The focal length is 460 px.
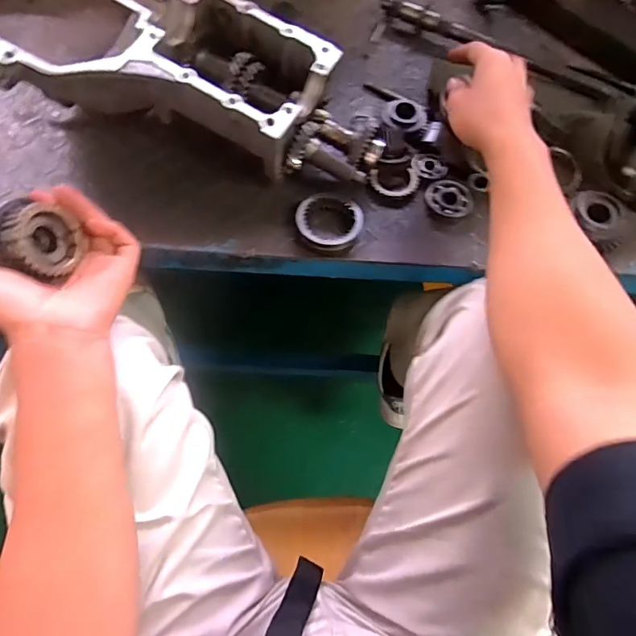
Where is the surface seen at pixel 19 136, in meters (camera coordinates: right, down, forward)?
(-0.355, -0.216, 0.543)

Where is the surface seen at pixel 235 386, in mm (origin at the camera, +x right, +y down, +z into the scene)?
(-193, 159, 1067)

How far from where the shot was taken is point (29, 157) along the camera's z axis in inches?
20.89

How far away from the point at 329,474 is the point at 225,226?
30.88 inches

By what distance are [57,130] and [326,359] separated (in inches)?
24.75

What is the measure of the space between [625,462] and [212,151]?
0.506m

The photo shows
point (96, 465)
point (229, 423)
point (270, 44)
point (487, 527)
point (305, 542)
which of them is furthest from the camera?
point (229, 423)

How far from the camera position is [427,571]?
0.411 meters

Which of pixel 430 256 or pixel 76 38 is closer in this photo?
pixel 430 256

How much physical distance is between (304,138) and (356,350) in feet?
1.834

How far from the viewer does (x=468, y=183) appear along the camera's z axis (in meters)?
0.535

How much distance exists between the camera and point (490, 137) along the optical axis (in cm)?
42.2

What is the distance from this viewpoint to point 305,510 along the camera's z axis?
25.55 inches

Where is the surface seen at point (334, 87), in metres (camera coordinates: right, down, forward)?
(0.023, -0.326, 0.644)

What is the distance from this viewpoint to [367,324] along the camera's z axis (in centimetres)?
95.4

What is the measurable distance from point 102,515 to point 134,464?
1.79 inches

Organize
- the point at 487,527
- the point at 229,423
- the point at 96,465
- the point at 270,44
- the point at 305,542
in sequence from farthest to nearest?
the point at 229,423, the point at 305,542, the point at 270,44, the point at 487,527, the point at 96,465

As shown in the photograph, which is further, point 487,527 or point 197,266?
point 197,266

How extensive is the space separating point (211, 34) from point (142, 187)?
19.1 centimetres

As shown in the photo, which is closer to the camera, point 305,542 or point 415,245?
point 415,245

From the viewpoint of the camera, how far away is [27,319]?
0.319m

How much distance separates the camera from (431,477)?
415mm

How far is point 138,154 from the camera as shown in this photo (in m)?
0.547
